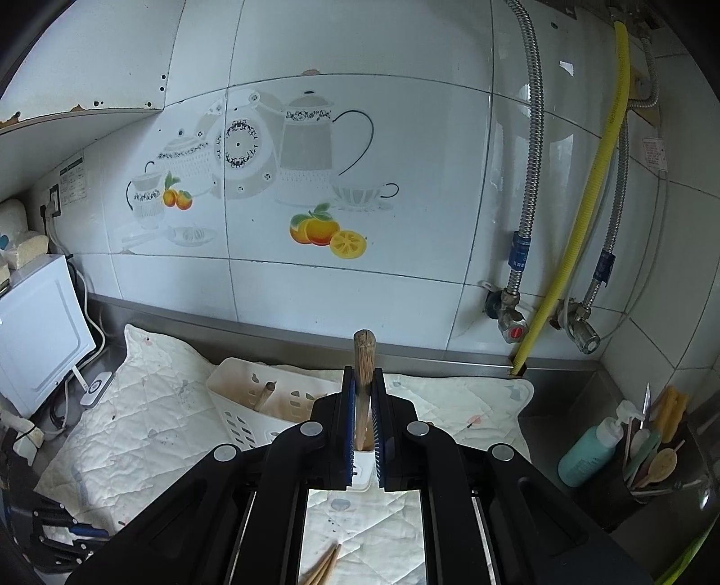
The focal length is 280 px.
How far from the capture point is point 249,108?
265 mm

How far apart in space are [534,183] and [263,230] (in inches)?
13.23

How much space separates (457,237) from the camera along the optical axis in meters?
0.318

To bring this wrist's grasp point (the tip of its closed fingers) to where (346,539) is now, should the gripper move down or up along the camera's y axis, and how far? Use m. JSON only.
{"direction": "down", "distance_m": 0.237}

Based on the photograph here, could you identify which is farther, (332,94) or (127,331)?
(127,331)

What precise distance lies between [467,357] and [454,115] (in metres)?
0.330

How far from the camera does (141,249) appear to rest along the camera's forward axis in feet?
1.255

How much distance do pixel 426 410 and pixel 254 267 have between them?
0.339 m

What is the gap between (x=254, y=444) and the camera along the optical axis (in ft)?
0.935

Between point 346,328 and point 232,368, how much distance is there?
0.173m

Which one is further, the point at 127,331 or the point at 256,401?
the point at 127,331

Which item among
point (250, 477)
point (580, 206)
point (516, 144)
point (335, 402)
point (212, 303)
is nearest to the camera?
point (250, 477)

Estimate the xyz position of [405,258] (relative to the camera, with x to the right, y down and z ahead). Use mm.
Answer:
(59, -59, 341)

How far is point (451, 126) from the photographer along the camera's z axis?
0.835ft

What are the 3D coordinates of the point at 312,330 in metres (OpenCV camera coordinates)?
(-0.071, 0.037, 0.414)

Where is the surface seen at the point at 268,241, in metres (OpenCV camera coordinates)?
(-0.121, -0.087, 0.352)

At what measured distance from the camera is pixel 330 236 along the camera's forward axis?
339 millimetres

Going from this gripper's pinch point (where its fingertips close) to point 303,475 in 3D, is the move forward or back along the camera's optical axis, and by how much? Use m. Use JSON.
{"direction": "back", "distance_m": 0.063}

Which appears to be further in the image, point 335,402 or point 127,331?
point 127,331

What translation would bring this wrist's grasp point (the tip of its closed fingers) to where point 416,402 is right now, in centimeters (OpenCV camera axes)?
(8.7, 11.0, 27.1)

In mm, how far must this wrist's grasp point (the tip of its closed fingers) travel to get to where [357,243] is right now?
239

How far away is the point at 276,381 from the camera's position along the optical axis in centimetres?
30.4

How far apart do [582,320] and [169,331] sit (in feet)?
2.233

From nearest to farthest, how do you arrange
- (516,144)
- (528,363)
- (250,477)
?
(250,477)
(516,144)
(528,363)

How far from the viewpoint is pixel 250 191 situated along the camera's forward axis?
32.0cm

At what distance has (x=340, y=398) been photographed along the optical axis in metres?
0.099

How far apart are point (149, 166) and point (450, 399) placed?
60.7cm
